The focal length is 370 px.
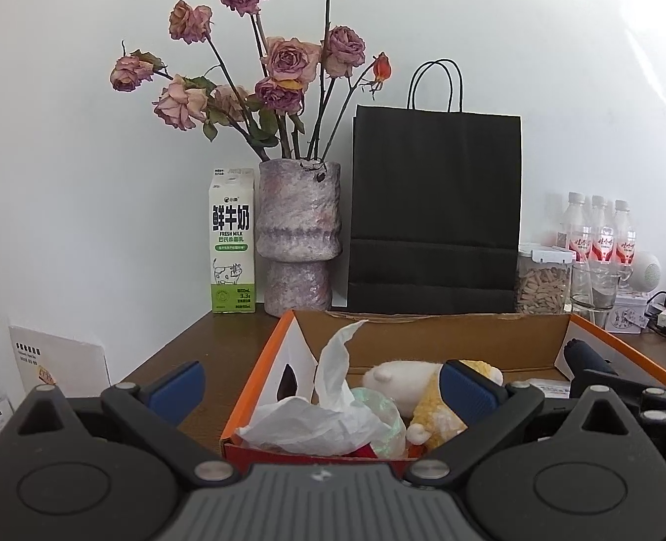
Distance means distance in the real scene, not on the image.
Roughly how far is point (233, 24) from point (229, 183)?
0.348 metres

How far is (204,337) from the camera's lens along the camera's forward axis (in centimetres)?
48.8

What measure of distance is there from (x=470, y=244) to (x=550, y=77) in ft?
1.321

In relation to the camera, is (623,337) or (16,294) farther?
(16,294)

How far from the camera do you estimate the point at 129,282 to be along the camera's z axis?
71.4 cm

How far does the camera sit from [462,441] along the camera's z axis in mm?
68

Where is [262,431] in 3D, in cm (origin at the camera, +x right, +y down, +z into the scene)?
(-3.0, 7.0, 14.7)

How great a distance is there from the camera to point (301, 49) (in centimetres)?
39.7

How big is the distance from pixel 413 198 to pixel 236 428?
0.432m

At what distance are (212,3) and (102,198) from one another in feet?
1.581

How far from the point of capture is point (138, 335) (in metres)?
0.736

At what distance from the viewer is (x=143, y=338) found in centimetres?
73.6

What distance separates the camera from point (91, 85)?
639 millimetres

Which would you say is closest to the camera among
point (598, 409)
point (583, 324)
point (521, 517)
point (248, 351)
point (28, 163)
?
point (521, 517)

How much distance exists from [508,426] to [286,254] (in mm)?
483

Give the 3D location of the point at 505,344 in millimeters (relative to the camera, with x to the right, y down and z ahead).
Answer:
(196, 83, 381)

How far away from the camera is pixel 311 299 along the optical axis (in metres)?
0.573

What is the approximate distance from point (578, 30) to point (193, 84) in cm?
75.4

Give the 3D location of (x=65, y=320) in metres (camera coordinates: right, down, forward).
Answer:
(-0.680, 0.127, 0.757)

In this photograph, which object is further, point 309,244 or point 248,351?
point 309,244

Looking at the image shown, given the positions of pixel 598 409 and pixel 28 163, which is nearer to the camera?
pixel 598 409

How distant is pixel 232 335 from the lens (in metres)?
0.502

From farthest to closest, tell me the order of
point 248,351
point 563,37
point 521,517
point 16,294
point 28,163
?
point 16,294, point 28,163, point 563,37, point 248,351, point 521,517
